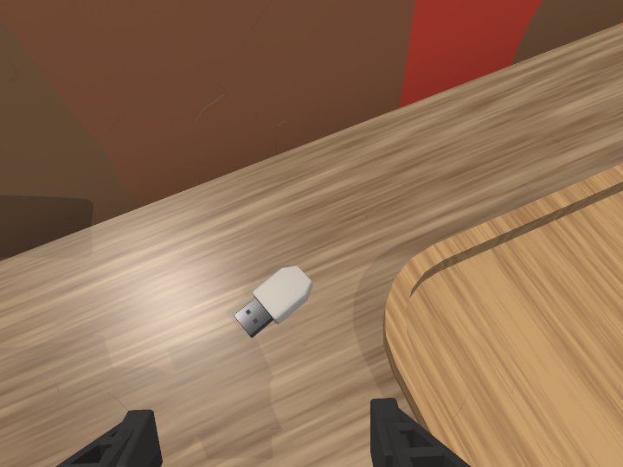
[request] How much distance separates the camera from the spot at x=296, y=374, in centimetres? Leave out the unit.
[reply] 17.0
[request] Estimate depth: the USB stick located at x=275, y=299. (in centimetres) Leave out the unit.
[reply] 17.7
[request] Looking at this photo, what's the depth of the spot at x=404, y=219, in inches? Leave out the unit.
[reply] 7.9
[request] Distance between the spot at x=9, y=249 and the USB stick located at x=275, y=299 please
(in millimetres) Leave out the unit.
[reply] 138
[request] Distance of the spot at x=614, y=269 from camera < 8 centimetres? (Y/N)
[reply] N
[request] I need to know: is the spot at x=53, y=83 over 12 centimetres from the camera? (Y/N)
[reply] Y
